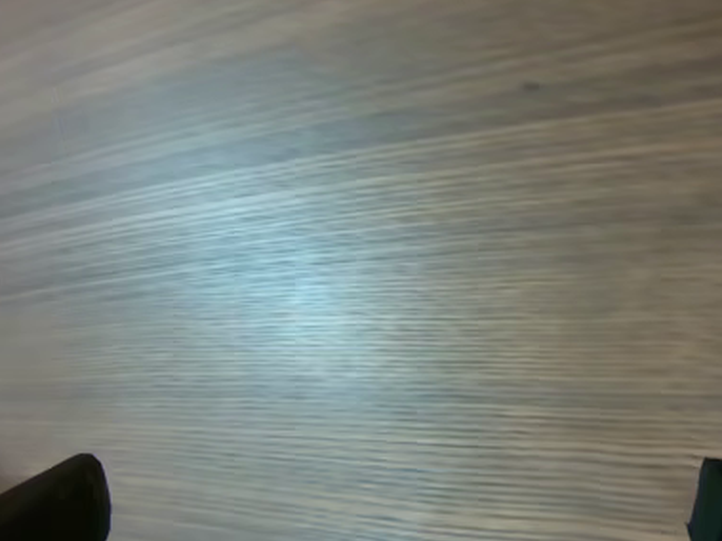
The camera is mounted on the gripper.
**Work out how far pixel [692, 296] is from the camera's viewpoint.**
18.9 cm or so.

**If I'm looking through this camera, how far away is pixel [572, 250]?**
Estimated at 20.7 cm.

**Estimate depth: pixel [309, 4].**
It's roughly 26.2 cm from the lens.

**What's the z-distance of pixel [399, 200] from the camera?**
Pixel [399, 200] sits about 24.0 cm away.

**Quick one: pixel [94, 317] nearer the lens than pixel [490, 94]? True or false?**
False

